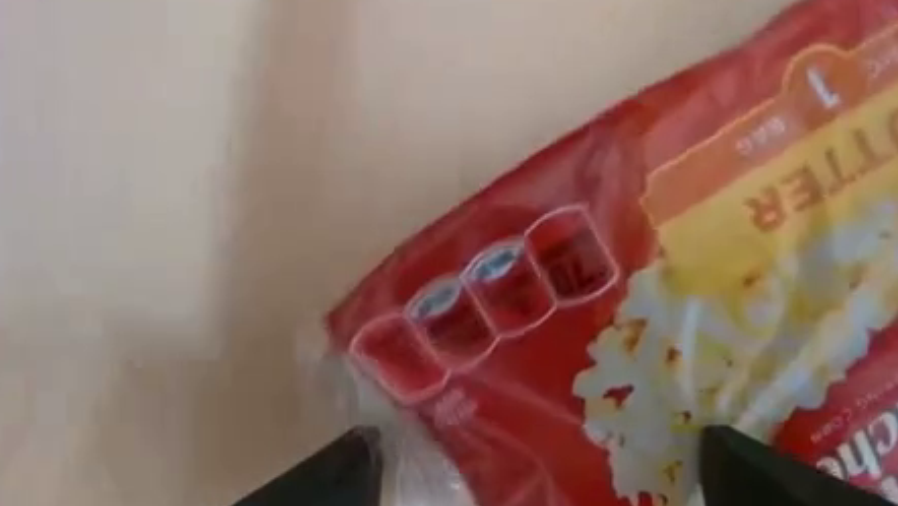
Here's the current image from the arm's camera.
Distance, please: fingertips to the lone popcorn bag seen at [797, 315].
4.4 centimeters, roughly.
